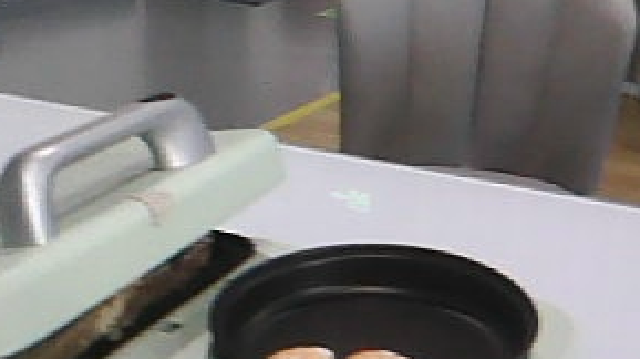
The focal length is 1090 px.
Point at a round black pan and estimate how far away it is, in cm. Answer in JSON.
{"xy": [430, 306], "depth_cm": 60.3}
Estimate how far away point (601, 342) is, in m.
0.697
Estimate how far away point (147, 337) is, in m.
0.543
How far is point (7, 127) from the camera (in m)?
1.023
